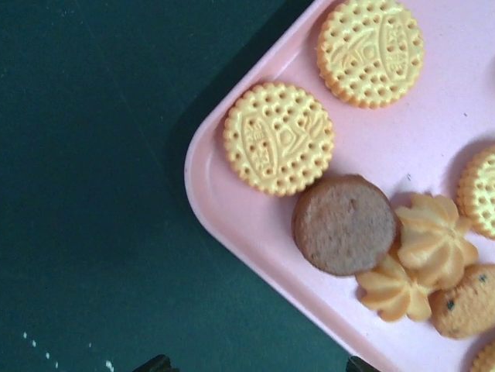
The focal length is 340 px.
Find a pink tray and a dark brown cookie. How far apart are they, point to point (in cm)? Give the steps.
Pink tray: pixel (473, 105), depth ≈ 16.0 cm
Dark brown cookie: pixel (343, 216), depth ≈ 14.2 cm
Gap across the image ≈ 8.5 cm
Depth gap = 16.0 - 14.2 = 1.8 cm
Total distance = √(gap across the image² + depth gap²) = √(8.5² + 1.8²) = 8.7 cm
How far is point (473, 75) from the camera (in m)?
0.159
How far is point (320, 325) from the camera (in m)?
0.152
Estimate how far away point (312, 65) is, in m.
0.150
